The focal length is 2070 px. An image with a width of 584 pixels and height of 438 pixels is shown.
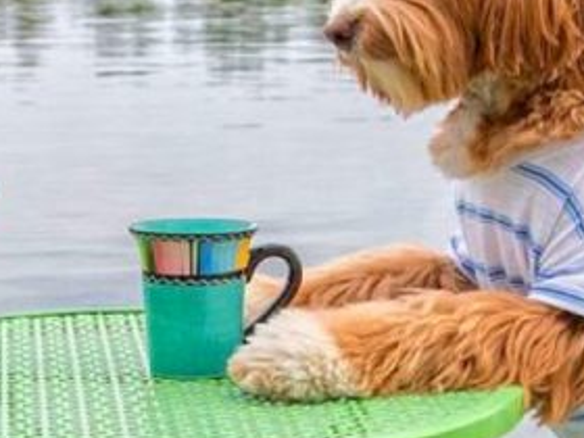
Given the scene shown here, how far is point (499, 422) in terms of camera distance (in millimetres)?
2562

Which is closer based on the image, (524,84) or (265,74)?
(524,84)

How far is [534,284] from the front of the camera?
2811 millimetres

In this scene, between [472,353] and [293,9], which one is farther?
[293,9]

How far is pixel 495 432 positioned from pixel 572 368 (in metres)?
0.23

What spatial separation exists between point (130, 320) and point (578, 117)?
0.86 m

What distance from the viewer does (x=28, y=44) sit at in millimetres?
20313

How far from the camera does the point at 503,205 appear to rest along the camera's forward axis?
291cm

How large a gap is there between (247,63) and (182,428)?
16068mm

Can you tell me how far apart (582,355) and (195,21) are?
68.7 feet

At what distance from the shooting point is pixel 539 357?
2.70 metres

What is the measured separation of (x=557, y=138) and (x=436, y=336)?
1.18 ft

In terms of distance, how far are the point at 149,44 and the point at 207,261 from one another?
17971mm

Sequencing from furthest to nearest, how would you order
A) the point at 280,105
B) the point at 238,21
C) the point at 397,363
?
the point at 238,21 > the point at 280,105 > the point at 397,363

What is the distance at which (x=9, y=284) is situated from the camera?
8260 millimetres

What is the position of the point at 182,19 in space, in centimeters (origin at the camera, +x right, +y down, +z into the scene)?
(-126, -229, 2377)

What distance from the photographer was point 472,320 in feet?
8.84

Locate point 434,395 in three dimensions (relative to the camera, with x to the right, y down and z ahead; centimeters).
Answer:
(18, 22, 264)

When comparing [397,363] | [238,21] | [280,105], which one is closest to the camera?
[397,363]

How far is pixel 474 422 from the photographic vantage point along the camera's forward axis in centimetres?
250

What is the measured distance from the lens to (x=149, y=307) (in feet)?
9.09

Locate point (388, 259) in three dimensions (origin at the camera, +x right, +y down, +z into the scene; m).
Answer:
(0.15, 0.06, 3.13)

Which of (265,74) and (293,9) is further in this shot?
(293,9)
